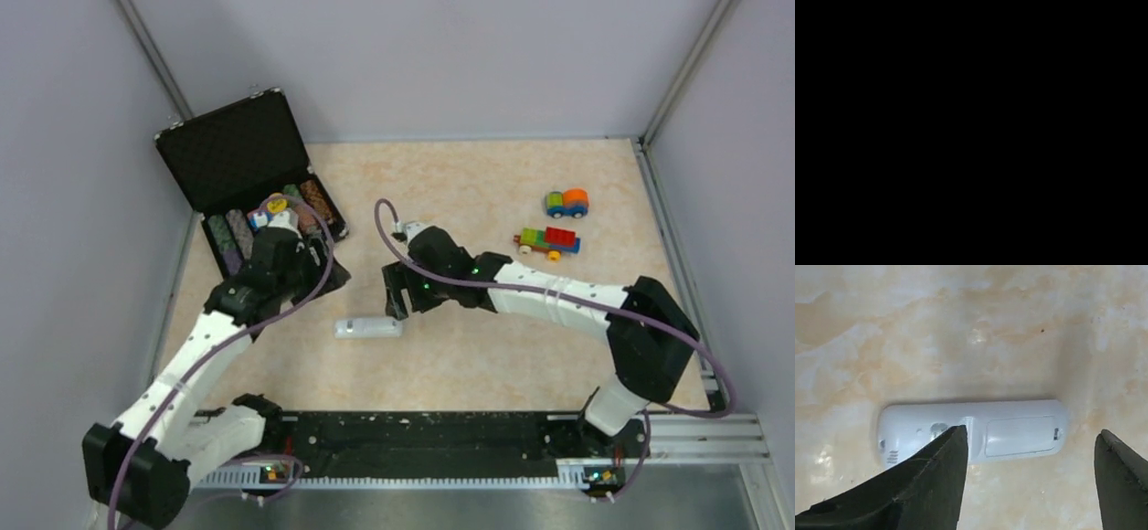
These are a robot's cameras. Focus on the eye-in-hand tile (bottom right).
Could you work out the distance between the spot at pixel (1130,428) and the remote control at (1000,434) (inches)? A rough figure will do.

It's about 6 in.

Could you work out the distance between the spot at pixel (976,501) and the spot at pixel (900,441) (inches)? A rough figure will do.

It's about 4 in.

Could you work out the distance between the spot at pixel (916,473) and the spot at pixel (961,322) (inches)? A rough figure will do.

It's about 7 in.

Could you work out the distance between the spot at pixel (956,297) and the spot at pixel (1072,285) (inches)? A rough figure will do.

It's about 4 in.

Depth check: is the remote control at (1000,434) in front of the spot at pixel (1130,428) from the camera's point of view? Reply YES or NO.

YES

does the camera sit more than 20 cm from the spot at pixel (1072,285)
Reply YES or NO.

YES

